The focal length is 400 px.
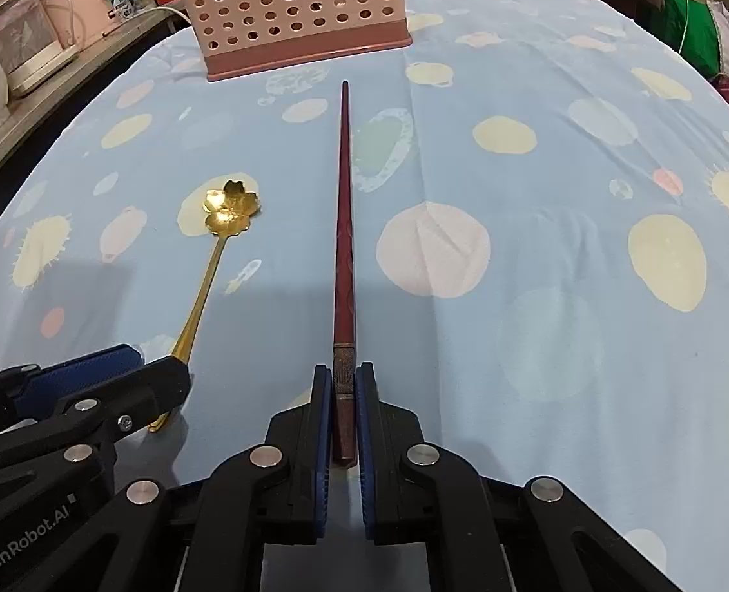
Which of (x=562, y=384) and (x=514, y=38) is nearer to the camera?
(x=562, y=384)

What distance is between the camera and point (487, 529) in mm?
59

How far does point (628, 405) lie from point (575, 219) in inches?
3.29

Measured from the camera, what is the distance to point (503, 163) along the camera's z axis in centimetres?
18.1

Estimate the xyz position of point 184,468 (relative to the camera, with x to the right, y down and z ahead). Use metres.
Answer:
(-0.062, 0.061, 0.120)

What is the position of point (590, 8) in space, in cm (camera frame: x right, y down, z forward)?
(29.2, -35.7, 34.5)

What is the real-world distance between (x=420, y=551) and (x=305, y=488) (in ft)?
0.16

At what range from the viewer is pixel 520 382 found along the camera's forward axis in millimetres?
122

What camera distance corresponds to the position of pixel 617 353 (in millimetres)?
120

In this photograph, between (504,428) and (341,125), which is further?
(341,125)

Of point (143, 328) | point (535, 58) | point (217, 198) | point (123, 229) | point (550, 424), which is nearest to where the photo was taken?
point (550, 424)

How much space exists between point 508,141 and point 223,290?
16.0cm

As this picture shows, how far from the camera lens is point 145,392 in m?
0.11

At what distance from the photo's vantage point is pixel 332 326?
0.14 meters

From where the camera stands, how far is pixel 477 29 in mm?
293

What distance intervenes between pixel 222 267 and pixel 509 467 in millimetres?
140

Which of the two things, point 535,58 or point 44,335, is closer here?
point 44,335

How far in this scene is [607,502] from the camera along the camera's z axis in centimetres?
9.3

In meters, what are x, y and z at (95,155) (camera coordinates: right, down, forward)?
(-0.230, -0.119, 0.271)

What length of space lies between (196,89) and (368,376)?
1.044ft

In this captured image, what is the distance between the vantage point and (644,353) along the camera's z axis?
11.7 cm

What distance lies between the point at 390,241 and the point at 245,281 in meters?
0.06

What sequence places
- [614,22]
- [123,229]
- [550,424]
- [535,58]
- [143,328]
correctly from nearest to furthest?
[550,424] < [143,328] < [123,229] < [535,58] < [614,22]
